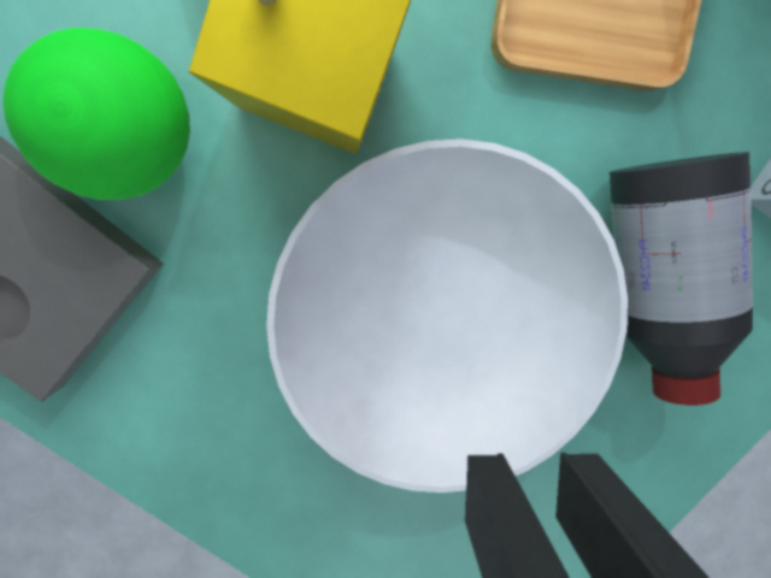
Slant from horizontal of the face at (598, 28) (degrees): 0 degrees
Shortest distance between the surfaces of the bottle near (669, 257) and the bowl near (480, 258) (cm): 0.8 cm
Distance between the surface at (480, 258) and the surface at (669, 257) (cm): 8.5 cm
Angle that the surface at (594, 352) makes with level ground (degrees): 61 degrees
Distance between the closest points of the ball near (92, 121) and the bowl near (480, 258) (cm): 5.6 cm
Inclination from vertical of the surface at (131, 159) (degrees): 40 degrees
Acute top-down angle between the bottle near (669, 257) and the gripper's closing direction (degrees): 80 degrees
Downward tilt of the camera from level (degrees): 78 degrees
